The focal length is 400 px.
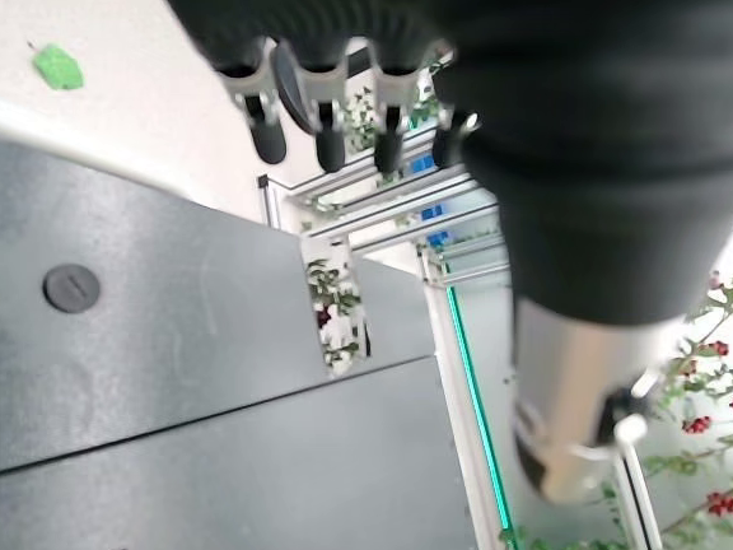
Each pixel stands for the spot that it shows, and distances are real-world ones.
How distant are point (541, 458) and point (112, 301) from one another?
20.2 cm

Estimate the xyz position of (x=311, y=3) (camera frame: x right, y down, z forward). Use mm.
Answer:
(-10, -48, 74)

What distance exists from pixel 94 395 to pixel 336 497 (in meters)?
0.21

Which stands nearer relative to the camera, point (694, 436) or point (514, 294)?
point (514, 294)

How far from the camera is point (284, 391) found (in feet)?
0.98

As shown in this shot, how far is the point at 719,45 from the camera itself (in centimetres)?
4.5

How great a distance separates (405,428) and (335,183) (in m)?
0.97

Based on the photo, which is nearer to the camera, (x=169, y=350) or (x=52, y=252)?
(x=52, y=252)

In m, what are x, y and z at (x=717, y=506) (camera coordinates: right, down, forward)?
(1.217, 0.803, 1.305)

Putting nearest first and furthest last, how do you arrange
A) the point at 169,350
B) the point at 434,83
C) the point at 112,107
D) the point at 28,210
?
the point at 434,83
the point at 28,210
the point at 169,350
the point at 112,107

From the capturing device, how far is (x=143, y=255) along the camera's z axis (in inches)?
8.89

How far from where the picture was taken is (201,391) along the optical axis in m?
0.23

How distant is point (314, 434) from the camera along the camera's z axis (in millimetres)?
314

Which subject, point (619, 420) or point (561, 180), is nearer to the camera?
point (561, 180)

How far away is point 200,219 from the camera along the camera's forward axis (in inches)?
10.73

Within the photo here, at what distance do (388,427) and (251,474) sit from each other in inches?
8.33

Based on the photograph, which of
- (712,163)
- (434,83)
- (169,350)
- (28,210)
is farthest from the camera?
(169,350)

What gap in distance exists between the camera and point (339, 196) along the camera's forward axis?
147.5 cm

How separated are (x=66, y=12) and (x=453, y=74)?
1053mm

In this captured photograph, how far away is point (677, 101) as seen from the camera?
48 mm

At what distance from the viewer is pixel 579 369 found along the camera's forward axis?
0.07m

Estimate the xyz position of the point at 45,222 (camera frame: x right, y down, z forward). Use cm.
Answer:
(-14.4, -2.3, 18.7)

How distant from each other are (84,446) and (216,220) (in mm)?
160
